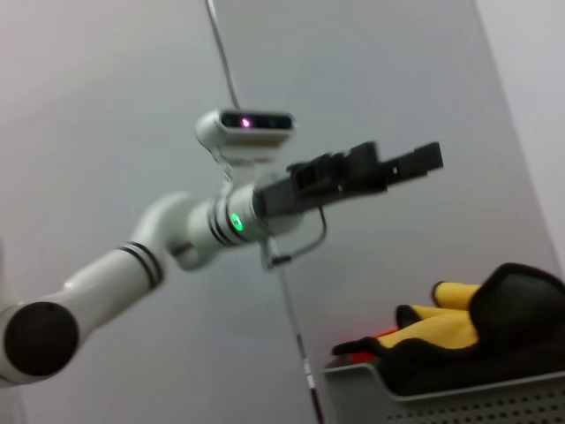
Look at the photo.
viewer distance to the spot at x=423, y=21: 76.0 centimeters
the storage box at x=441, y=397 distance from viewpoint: 49.1 centimeters
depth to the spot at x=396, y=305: 69.0 centimeters
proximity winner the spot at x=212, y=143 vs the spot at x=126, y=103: the spot at x=212, y=143
